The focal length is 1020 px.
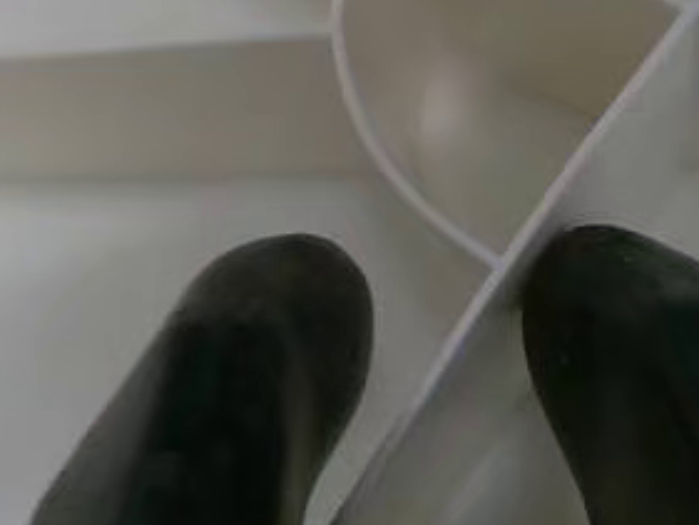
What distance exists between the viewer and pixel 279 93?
11.8 centimetres

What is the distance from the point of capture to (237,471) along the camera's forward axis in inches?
2.49

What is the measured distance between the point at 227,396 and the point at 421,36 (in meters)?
0.071

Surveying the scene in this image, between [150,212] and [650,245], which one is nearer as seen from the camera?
[650,245]

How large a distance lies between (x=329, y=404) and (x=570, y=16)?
0.178 feet

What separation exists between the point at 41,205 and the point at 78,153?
1.1cm

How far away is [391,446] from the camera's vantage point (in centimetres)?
9.2

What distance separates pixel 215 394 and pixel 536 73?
0.224 ft

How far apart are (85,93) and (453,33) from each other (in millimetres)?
47

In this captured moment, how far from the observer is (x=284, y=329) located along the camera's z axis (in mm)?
76

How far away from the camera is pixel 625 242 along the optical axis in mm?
86

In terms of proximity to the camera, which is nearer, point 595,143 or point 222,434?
point 222,434

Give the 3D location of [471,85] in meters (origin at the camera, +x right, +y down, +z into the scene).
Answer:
(0.016, -0.023, 0.129)

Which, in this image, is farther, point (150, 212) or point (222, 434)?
point (150, 212)

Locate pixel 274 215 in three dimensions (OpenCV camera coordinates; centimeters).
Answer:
(-0.9, -0.6, 12.7)

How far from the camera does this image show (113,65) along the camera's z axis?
0.384 feet

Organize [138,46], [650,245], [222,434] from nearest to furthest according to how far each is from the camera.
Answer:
[222,434], [650,245], [138,46]

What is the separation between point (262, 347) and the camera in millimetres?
72

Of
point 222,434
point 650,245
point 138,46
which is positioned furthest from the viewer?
point 138,46

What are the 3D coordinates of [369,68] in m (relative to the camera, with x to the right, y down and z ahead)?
(0.002, -0.023, 0.118)

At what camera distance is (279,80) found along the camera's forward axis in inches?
4.58

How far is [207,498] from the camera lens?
61 millimetres

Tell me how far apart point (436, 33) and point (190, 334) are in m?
0.067
